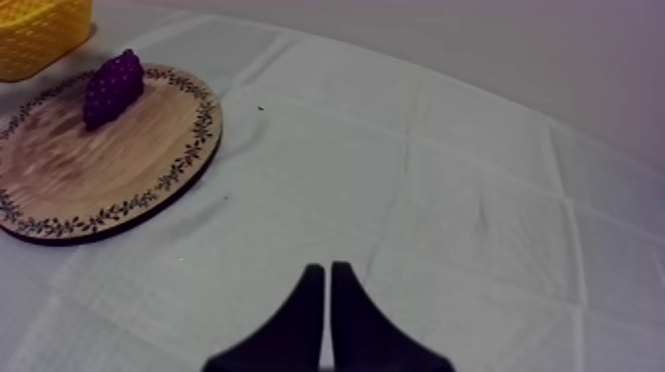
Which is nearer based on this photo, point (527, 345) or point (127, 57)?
point (527, 345)

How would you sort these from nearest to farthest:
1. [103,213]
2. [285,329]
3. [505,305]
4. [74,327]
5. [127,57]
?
[285,329]
[74,327]
[103,213]
[505,305]
[127,57]

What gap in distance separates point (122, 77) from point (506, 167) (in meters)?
0.461

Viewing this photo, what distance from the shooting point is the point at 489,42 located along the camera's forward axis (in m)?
0.545

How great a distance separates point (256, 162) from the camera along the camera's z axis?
0.365 m

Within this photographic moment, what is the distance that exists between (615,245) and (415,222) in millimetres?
288

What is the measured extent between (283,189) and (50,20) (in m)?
0.409

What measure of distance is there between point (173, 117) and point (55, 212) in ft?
0.528

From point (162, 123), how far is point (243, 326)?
23.1cm

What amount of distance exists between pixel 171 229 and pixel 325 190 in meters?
0.145

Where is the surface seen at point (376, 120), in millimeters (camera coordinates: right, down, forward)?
(39, -81, 457)

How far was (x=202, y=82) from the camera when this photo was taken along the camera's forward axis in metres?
0.426

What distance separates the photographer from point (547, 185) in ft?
1.480

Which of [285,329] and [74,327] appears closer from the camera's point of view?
[285,329]

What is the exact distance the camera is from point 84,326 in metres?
0.214

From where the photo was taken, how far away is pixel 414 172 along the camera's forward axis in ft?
1.330

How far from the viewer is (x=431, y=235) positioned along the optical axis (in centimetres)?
35.1

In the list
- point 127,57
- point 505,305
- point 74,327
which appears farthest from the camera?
point 127,57

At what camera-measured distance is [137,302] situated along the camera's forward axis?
0.785 ft

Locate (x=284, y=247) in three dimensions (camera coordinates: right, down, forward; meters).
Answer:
(-0.048, 0.049, 0.306)

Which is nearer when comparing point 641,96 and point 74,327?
point 74,327

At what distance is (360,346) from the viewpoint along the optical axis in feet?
0.231

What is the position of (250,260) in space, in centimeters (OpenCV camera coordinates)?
(-7.2, 5.7, 29.1)
